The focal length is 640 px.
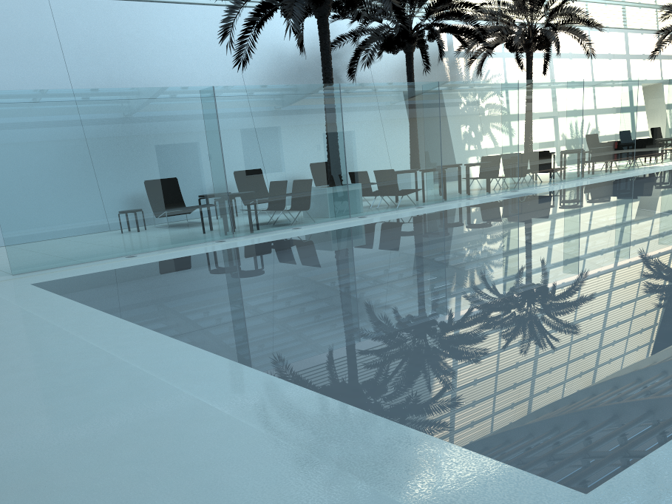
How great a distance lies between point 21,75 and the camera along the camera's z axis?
53.5 feet

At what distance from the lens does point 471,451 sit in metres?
2.80

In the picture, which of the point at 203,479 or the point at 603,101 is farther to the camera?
the point at 603,101

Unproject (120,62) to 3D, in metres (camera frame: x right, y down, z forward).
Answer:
(-5.64, -4.86, 17.84)

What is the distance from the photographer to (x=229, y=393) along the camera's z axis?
12.5 ft

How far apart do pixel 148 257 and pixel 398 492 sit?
355 inches

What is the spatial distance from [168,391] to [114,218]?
7670 mm

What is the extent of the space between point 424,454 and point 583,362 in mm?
1545

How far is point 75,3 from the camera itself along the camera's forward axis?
686 inches

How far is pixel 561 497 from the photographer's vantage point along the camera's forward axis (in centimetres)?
235

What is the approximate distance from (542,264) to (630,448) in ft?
14.9

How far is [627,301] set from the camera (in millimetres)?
5205

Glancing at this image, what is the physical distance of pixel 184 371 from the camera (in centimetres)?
433

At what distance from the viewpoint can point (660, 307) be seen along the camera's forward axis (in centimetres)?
496

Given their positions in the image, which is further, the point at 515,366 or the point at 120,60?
the point at 120,60

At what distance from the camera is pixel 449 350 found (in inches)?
171

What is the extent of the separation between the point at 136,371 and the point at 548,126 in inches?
624

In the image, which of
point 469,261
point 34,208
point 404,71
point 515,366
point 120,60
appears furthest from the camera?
point 404,71

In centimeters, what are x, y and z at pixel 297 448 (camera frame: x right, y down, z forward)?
(-18, 92, 293)

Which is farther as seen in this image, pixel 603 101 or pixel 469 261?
pixel 603 101

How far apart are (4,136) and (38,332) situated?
5.19 meters

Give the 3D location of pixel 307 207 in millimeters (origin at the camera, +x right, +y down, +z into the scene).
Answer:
(-584, -872, 13326)

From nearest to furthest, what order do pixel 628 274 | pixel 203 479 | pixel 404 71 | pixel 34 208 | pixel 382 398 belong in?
pixel 203 479 → pixel 382 398 → pixel 628 274 → pixel 34 208 → pixel 404 71
